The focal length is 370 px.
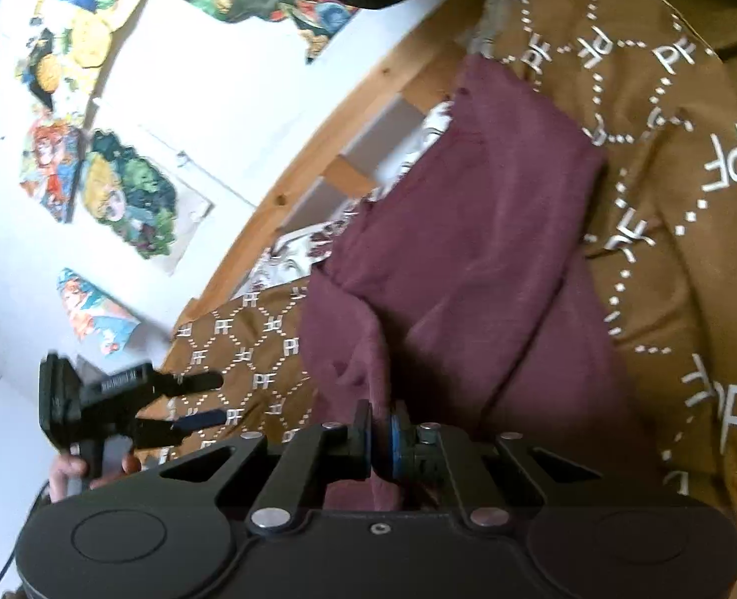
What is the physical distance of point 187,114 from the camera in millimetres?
607

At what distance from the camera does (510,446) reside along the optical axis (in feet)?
0.266

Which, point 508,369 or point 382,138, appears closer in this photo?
point 508,369

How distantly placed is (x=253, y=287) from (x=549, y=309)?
0.569m

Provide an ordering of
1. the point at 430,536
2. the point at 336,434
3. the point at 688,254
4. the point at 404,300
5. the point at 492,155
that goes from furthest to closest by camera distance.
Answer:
the point at 404,300 → the point at 492,155 → the point at 688,254 → the point at 336,434 → the point at 430,536

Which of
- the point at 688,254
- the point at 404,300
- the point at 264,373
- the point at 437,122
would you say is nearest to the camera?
the point at 688,254

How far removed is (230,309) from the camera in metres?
0.648

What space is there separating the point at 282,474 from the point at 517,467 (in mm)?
51

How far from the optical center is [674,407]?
12.0 centimetres

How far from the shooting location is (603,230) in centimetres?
19.1

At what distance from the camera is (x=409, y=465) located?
0.093 meters

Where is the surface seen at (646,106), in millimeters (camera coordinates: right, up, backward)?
(164, 120, -154)

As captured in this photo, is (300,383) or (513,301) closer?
(513,301)

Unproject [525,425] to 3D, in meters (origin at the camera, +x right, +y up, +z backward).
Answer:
(0.092, -0.073, -0.195)

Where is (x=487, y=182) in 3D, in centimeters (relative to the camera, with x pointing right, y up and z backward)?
(10.7, 10.7, -31.6)

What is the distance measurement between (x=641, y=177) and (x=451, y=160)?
22.4 centimetres

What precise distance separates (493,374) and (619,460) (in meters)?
0.107

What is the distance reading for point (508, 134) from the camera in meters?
0.277

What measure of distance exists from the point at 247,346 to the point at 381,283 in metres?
0.315

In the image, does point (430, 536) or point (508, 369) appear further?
point (508, 369)

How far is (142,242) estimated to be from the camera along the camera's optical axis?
800mm

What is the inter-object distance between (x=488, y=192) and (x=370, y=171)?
341 millimetres

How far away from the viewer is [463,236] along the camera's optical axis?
0.336 metres
